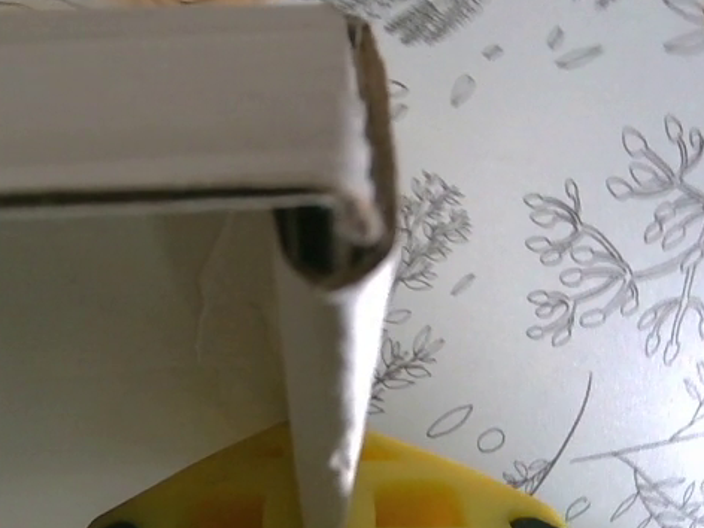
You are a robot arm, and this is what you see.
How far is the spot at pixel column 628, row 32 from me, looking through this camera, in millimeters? Measured from the camera, the spot at pixel column 628, row 32 is 113 mm away.
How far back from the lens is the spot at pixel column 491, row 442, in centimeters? From the lens, the spot at pixel column 491, row 442 is about 13 cm away.
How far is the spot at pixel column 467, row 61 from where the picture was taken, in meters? The spot at pixel column 467, row 61 sits 0.11 m from the camera.
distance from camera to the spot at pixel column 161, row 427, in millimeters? The z-distance from the camera to the spot at pixel column 161, row 427 is 122 mm.
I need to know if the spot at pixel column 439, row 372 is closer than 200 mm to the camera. Yes.
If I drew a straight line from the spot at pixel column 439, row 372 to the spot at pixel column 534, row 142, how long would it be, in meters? The straight-line distance between the spot at pixel column 439, row 372 and the spot at pixel column 534, row 142 is 0.05 m.
